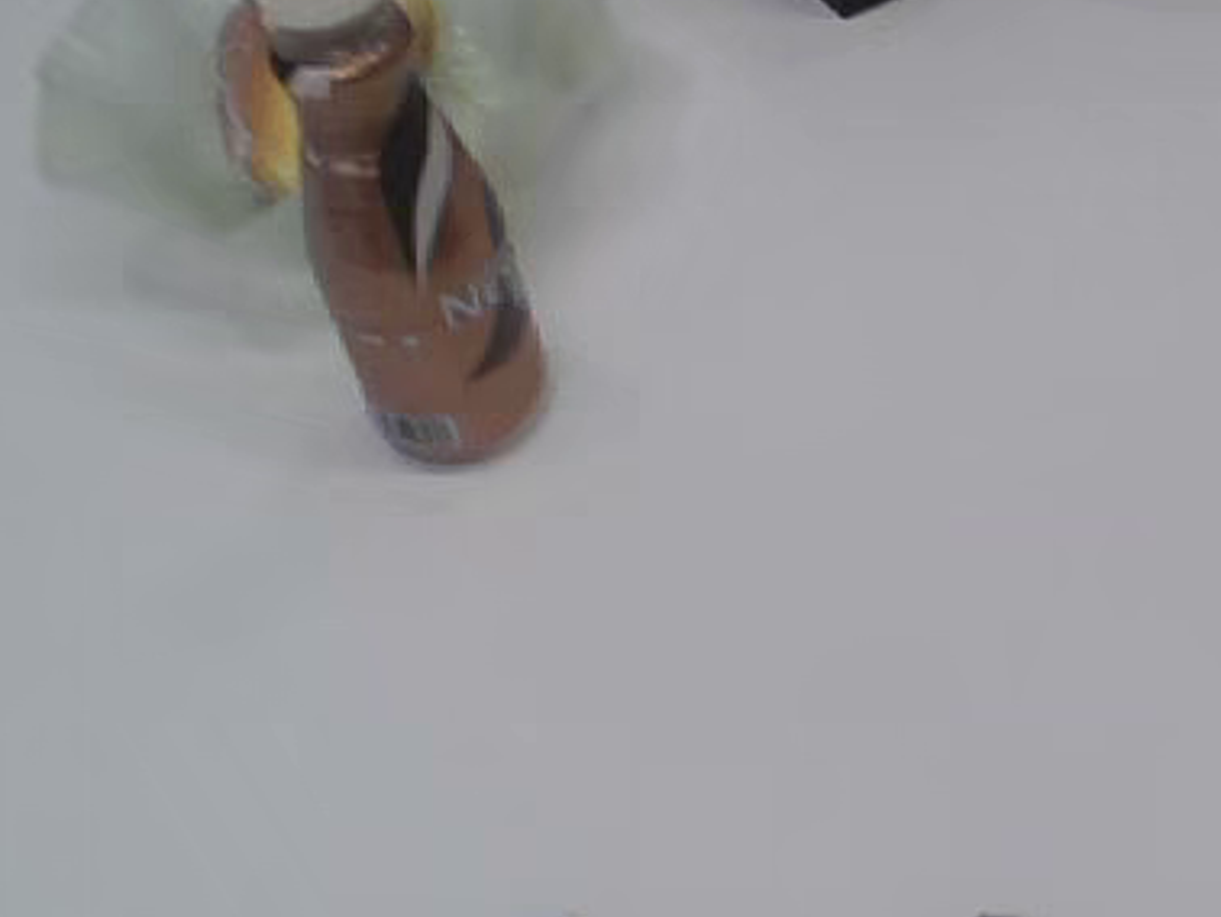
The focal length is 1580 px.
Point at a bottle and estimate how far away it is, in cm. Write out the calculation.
Location: (408, 243)
Opposite edges: (305, 209), (467, 155)
Apparent size = √((467 − 305)² + (209 − 155)²) = 171 px
Physical size ≈ 4.6 cm
Depth = focal length × physical size / apparent size = 1580 × 4.6 / 171 = 42.5 cm
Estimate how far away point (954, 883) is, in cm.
38.9
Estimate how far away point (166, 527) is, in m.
0.497
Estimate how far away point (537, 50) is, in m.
0.615
